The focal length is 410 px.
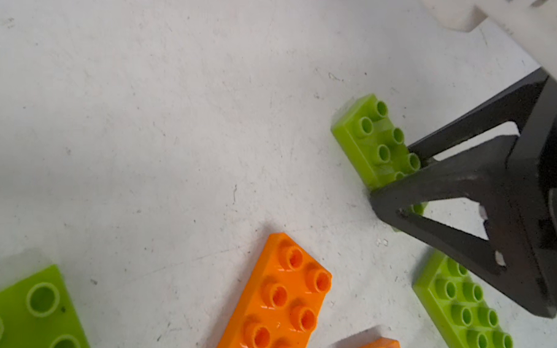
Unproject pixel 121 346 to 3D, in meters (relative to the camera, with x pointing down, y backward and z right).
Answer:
(0.055, -0.139, -0.055)

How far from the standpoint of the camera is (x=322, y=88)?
0.219m

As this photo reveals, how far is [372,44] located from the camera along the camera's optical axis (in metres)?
0.250

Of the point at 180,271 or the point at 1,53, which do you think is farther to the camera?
the point at 180,271

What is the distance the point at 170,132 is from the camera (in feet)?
0.532

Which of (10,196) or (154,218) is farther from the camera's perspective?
(154,218)

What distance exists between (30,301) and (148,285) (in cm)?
4.4

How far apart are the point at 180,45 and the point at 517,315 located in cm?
25.5

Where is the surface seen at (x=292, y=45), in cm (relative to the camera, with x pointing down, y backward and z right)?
(-6.2, -21.2, 0.6)

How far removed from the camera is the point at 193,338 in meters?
0.156

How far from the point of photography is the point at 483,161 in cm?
17.1

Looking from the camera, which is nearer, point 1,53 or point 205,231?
point 1,53

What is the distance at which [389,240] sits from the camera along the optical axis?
231 mm

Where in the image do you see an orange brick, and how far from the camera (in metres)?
(267, 331), 0.161 metres

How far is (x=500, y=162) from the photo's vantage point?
0.540 feet

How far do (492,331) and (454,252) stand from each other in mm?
80

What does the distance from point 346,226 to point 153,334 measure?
106 millimetres

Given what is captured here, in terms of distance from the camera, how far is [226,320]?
0.166m
